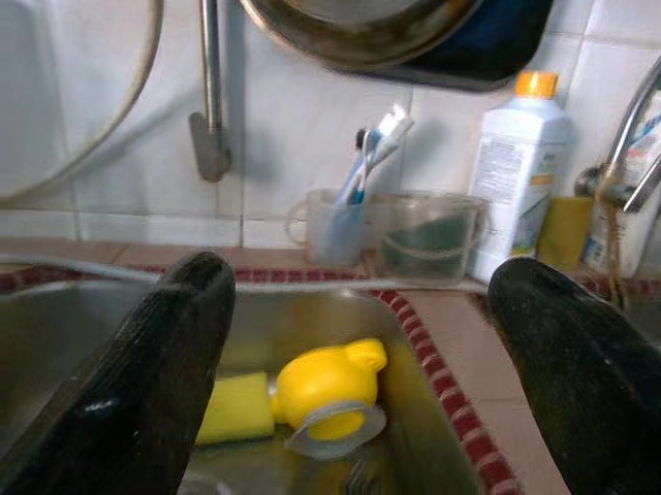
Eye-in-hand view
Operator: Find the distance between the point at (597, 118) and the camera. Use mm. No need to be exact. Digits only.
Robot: 509
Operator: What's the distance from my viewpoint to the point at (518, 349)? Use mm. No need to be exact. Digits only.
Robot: 89
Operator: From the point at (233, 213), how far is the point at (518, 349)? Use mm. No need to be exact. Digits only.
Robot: 433
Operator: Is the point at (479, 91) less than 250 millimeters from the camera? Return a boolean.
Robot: false
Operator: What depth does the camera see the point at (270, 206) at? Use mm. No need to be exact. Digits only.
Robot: 491
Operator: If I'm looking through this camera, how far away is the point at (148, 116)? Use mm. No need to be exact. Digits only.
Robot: 434
